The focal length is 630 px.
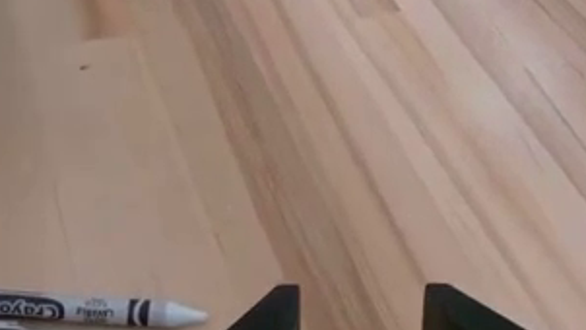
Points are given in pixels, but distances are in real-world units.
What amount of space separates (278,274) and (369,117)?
9.4 cm

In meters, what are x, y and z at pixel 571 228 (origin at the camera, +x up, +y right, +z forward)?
(-0.027, 0.119, 0.264)

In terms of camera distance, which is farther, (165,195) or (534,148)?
(534,148)

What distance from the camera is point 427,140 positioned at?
0.282 m

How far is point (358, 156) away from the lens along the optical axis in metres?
0.268

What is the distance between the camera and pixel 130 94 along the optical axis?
267 mm

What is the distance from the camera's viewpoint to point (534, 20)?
35.8 cm

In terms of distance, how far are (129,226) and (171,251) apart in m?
0.019

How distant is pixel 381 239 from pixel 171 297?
83 millimetres

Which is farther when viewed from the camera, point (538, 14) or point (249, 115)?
point (538, 14)

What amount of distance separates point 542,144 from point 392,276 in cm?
11.3

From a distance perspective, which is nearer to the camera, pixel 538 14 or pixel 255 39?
pixel 255 39

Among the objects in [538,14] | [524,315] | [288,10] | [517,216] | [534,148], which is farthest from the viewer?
[538,14]

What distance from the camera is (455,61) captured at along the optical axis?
1.051 ft

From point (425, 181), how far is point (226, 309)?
0.104 metres

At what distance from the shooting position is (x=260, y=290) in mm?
219

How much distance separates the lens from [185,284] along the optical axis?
0.216 metres

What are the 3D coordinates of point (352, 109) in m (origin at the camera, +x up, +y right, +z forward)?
(0.025, 0.027, 0.285)

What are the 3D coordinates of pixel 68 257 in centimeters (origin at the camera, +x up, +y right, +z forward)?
(-3.2, -7.6, 21.5)

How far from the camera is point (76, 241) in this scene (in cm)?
21.9

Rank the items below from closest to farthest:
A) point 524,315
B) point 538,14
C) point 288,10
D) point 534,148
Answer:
point 524,315
point 534,148
point 288,10
point 538,14

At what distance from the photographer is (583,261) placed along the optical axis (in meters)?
0.253

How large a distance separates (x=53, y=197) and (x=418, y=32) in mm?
199
